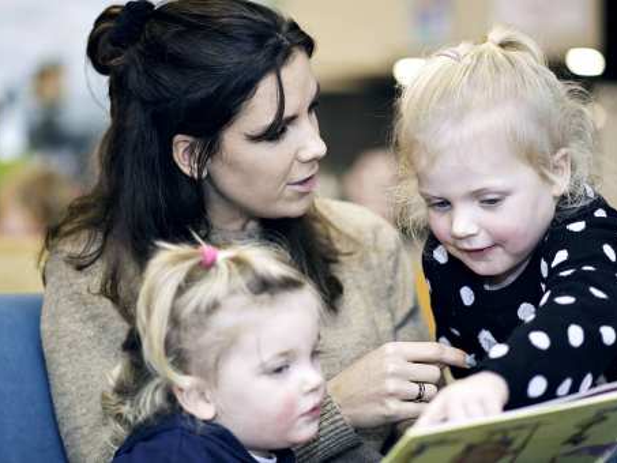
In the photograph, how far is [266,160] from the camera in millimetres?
1642

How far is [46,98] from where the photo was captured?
5274 millimetres

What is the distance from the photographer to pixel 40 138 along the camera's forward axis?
5224mm

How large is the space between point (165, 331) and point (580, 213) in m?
0.55

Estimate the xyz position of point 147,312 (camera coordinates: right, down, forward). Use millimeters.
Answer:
(-194, 98, 1357)

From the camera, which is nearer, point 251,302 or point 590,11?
point 251,302

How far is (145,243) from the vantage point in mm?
1691

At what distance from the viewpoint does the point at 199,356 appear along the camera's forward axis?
134cm

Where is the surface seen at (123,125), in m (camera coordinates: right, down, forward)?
(-0.29, -0.16, 1.75)

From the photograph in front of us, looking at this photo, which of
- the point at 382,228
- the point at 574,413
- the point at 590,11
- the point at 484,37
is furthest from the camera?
the point at 590,11

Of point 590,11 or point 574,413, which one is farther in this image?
point 590,11

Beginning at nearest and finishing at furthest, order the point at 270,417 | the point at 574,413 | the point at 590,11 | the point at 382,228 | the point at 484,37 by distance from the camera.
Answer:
the point at 574,413 < the point at 270,417 < the point at 484,37 < the point at 382,228 < the point at 590,11

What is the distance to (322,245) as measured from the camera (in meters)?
1.84

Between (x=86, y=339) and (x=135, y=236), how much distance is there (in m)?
0.17

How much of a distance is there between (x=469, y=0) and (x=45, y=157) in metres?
2.06

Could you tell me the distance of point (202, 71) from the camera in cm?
165

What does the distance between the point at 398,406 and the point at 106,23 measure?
2.55ft

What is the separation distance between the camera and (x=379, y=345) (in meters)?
1.81

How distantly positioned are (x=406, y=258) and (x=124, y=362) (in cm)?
64

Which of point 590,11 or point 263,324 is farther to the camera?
point 590,11

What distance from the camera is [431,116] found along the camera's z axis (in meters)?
1.46

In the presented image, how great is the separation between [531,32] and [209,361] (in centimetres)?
337

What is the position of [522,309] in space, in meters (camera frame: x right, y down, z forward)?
(0.29, 0.11, 1.49)
